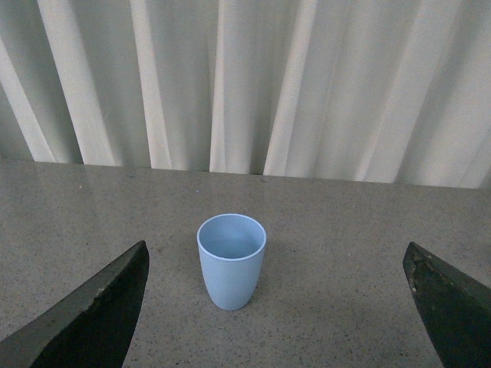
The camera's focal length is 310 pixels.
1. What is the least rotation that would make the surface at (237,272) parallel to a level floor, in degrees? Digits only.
82
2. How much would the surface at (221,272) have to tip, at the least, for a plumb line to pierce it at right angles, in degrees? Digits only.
83
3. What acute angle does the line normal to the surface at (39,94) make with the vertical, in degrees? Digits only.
89
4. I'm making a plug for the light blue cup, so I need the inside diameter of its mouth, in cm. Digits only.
7.5
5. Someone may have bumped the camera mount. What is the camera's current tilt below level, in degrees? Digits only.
31
